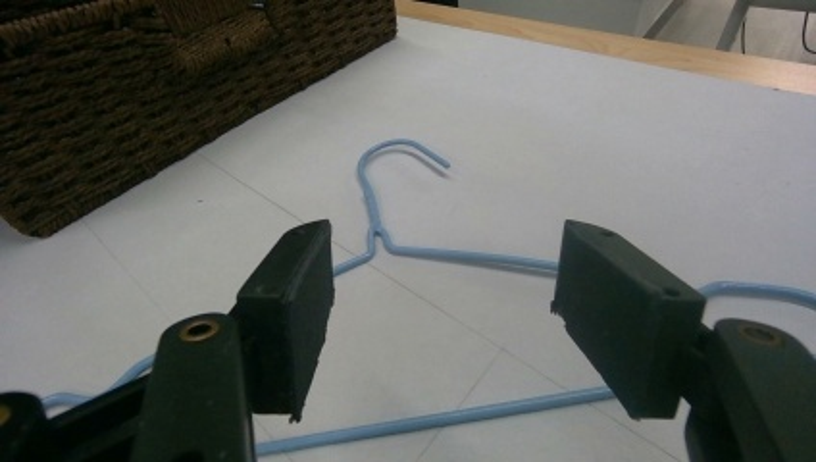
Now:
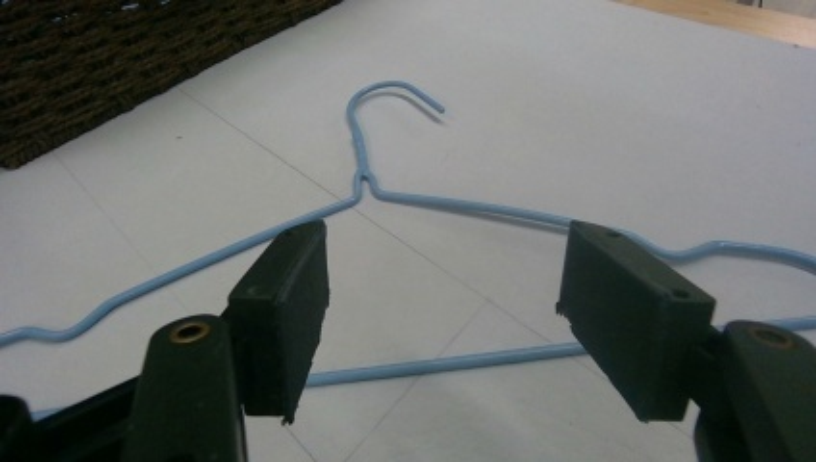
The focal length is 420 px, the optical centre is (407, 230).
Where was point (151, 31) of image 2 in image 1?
[174, 104]
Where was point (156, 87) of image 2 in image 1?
[178, 154]
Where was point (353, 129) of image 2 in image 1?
[364, 187]
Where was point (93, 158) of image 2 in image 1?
[119, 224]
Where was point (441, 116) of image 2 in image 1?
[447, 171]
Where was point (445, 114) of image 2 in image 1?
[450, 169]
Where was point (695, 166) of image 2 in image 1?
[692, 209]
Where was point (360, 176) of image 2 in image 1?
[373, 232]
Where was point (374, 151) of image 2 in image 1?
[385, 206]
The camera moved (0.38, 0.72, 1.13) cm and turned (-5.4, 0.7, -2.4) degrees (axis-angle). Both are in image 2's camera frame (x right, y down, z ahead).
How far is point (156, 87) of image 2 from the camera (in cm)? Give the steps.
In image 1: (178, 154)
Lens distortion: small
Without the rotation = (178, 154) rotated by (5.4, -0.7, 2.4) degrees = (170, 102)
Disparity in y = 102 - 87 = 15 px
Pixels from centre = 102 - 230 = -128 px
Depth = (focal length · move down - pixels from centre · move ahead) / disparity = (420 · 0.72 - (-128) · 1.13) / 15 = (302.4 - (-144.64)) / 15 = 447.04 / 15 = 29.8 cm
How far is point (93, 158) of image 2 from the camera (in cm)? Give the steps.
In image 1: (119, 224)
Lens distortion: small
Without the rotation = (119, 224) rotated by (5.4, -0.7, 2.4) degrees = (111, 172)
Disparity in x = 111 - 93 = 18 px
Pixels from centre = 111 - 407 = -296 px
Depth = (focal length · move right - pixels from centre · move ahead) / disparity = (420 · 0.38 - (-296) · 1.13) / 18 = (159.6 - (-334.48)) / 18 = 494.08 / 18 = 27.4 cm
